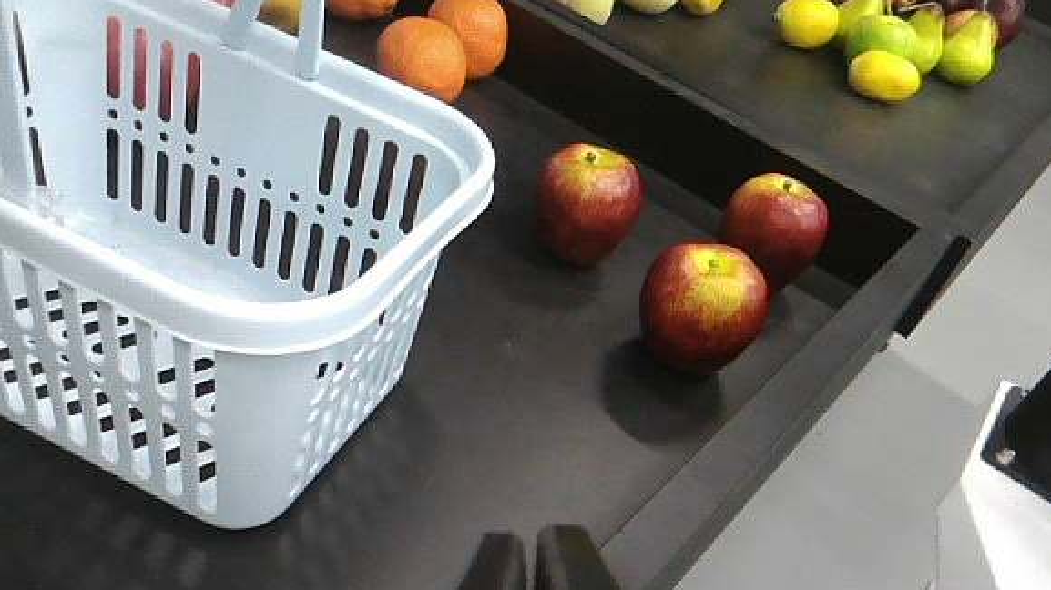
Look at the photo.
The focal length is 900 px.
The smooth yellow round fruit at (886, 77) measures 52 millimetres across.
The Euclidean distance from the basket at (217, 208) to the smooth yellow round fruit at (886, 77) measures 809 millimetres.
Given the smooth yellow round fruit at (886, 77) and the basket at (217, 208), the farther one from the lens is the smooth yellow round fruit.
